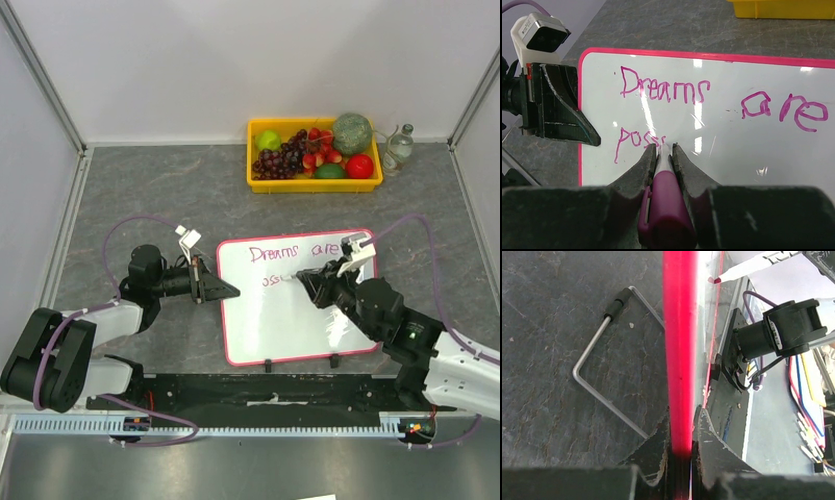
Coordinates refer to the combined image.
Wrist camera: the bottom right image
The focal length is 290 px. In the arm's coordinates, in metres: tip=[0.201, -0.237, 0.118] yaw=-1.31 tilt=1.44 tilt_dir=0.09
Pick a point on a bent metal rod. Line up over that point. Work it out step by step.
Bent metal rod: at (596, 394)
Where the gripper would land: (559, 451)
Gap right in the picture ≈ 0.025 m
Gap up in the picture ≈ 0.054 m
Picture right, in the arm's axes = (cos(yaw), sin(yaw)) = (cos(-1.31), sin(-1.31)) = (0.258, -0.966)
Picture up, in the arm's axes = (-sin(yaw), cos(yaw)) = (0.966, 0.258)
Move = gap right × picture right + gap up × picture up = 0.025 × (0.258, -0.966) + 0.054 × (0.966, 0.258) = (0.059, -0.010) m
New position = tip + move = (0.201, -0.237) + (0.059, -0.010) = (0.260, -0.247) m
Distance to move = √(0.059² + (-0.010)²) = 0.060 m
Lined up before the move (within 0.02 m)? 0.060 ≥ 0.02, so no
